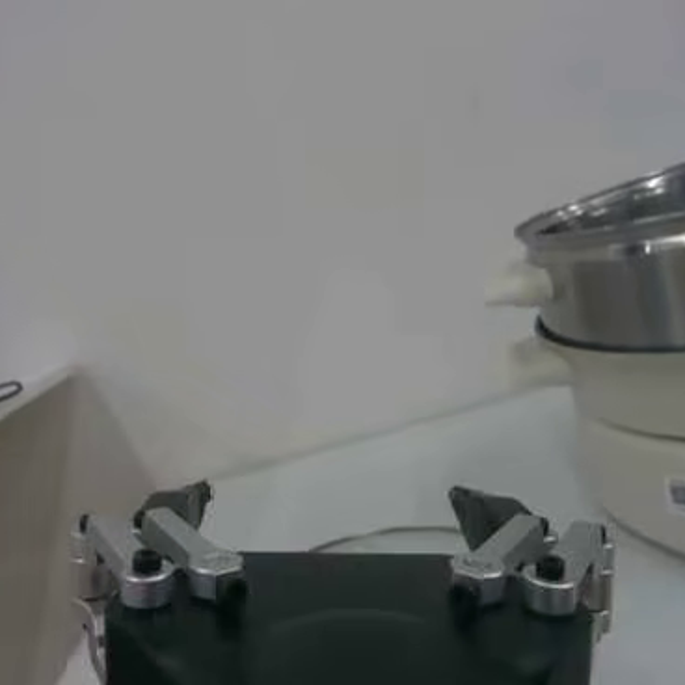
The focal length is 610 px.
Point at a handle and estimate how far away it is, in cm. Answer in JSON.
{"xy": [522, 285], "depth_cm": 41.2}
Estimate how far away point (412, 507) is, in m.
0.576
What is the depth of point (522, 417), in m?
0.677
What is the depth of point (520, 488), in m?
0.544
